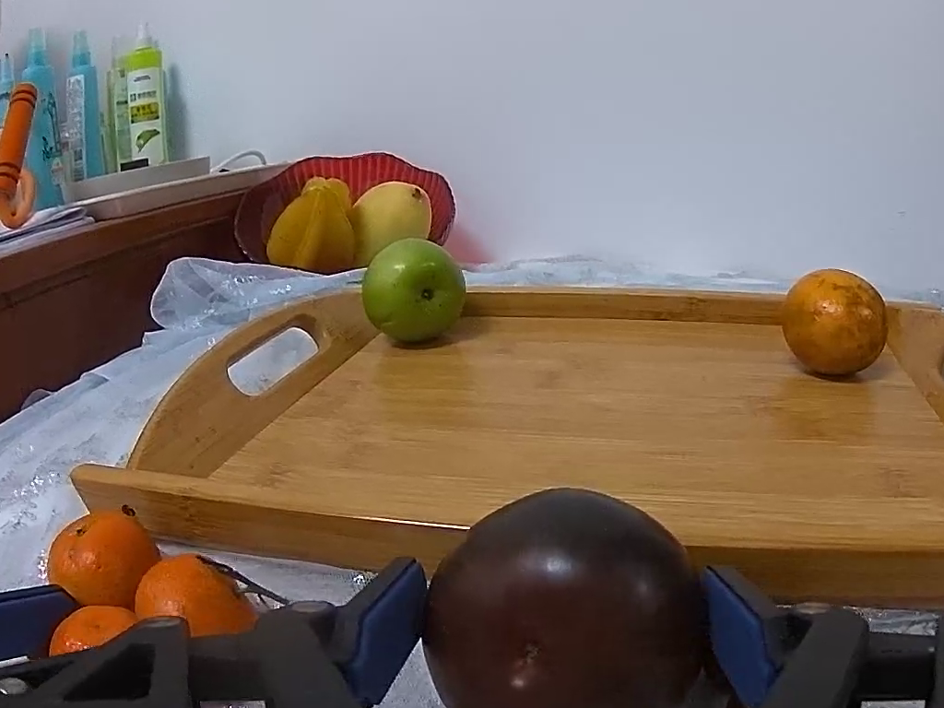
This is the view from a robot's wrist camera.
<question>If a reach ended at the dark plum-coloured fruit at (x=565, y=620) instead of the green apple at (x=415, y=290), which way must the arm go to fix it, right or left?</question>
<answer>Left.</answer>
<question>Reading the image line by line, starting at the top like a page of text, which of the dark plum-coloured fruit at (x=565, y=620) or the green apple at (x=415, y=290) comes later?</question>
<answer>The dark plum-coloured fruit.</answer>
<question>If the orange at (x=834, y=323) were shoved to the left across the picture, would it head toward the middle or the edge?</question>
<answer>The middle.</answer>
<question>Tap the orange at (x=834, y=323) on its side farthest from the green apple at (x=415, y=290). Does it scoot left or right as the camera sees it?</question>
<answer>Left.</answer>
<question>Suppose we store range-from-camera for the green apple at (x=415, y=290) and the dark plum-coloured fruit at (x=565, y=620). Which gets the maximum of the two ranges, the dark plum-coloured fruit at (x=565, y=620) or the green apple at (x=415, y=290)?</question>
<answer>The green apple.</answer>
